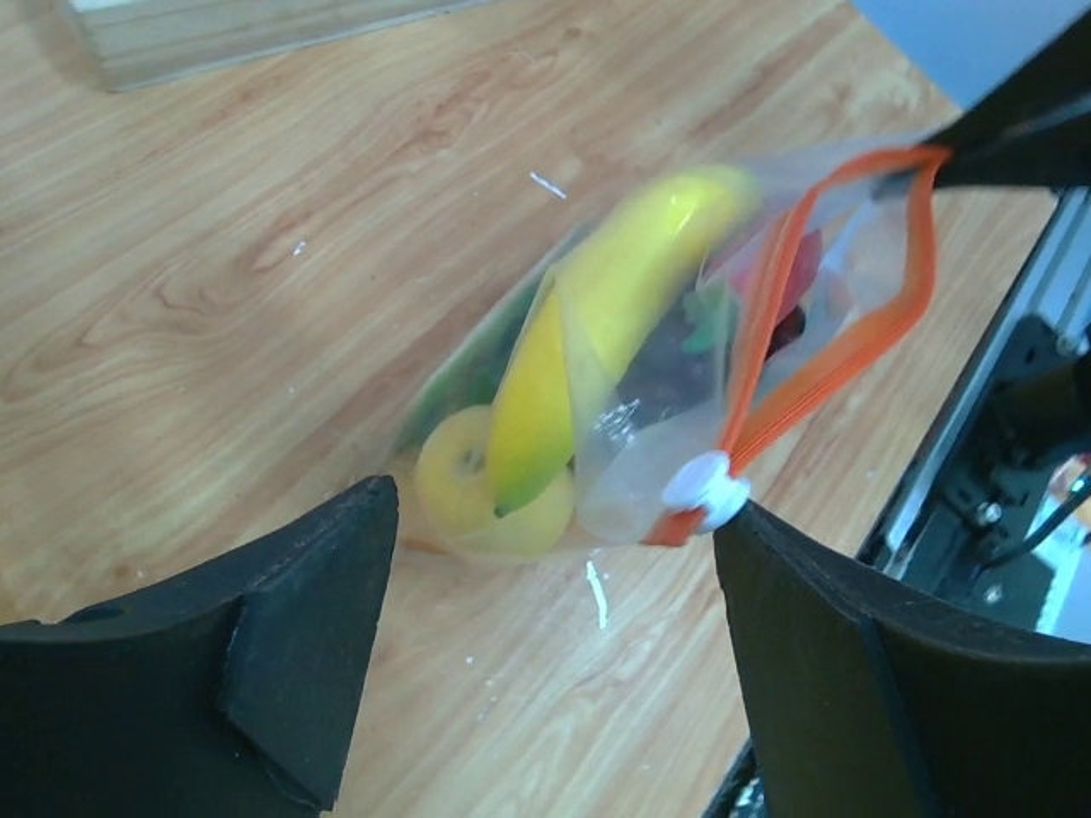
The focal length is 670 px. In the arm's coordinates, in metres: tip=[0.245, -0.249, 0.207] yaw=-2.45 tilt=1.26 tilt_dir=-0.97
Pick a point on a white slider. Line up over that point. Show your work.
White slider: pixel (703, 484)
Where the gripper would land: (445, 590)
Error right in the image: about 0.028 m
Error up in the image: about 0.001 m
Image right, in the arm's axes = (cos(yaw), sin(yaw)) = (cos(-2.45), sin(-2.45)) = (-0.770, -0.638)
Image up, in the arm's axes = (-sin(yaw), cos(yaw)) = (0.638, -0.770)
Move = error right * image right + error up * image up = 0.028 * (-0.770, -0.638) + 0.001 * (0.638, -0.770) = (-0.021, -0.019) m
Goal = tip + move = (0.245, -0.249) + (-0.021, -0.019) = (0.224, -0.268) m
Length of the move = sqrt((-0.021)^2 + (-0.019)^2) = 0.028 m
Lined up before the move (within 0.02 m)? 0.028 >= 0.02, so no
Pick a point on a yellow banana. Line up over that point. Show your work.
Yellow banana: pixel (619, 282)
Where the gripper would land: (445, 590)
Error right in the image: about 0.031 m
Error up in the image: about 0.085 m
Image right, in the arm's axes = (cos(yaw), sin(yaw)) = (cos(-2.45), sin(-2.45)) = (-0.770, -0.638)
Image up, in the arm's axes = (-sin(yaw), cos(yaw)) = (0.638, -0.770)
Move = error right * image right + error up * image up = 0.031 * (-0.770, -0.638) + 0.085 * (0.638, -0.770) = (0.030, -0.085) m
Goal = tip + move = (0.245, -0.249) + (0.030, -0.085) = (0.275, -0.334) m
Length of the move = sqrt(0.030^2 + (-0.085)^2) = 0.090 m
Lined up before the move (within 0.02 m)? 0.090 >= 0.02, so no
